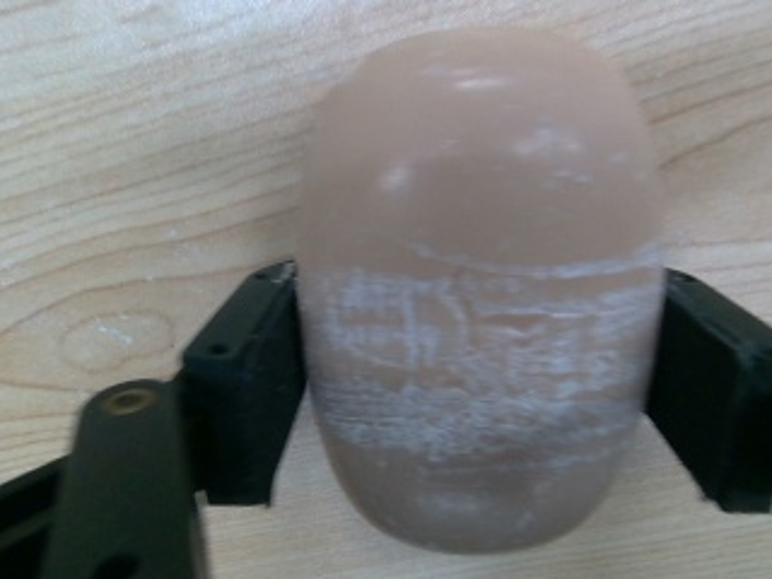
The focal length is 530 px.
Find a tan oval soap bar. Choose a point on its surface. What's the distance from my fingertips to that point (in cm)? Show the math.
Where the fingertips would meet: at (457, 324), depth ≈ 11.4 cm
Tan oval soap bar: at (481, 283), depth ≈ 6.4 cm
Ahead = object depth - fingertip depth = 6.4 - 11.4 = -5.0 cm
Right of the fingertips ≈ -0.1 cm
Down from the fingertips ≈ -0.8 cm
Distance = √(ahead² + right² + down²) = √((-5.0)² + (-0.1)² + (-0.8)²) = 5.1 cm
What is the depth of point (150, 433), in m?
0.061
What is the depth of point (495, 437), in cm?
7.1
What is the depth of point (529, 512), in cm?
7.5
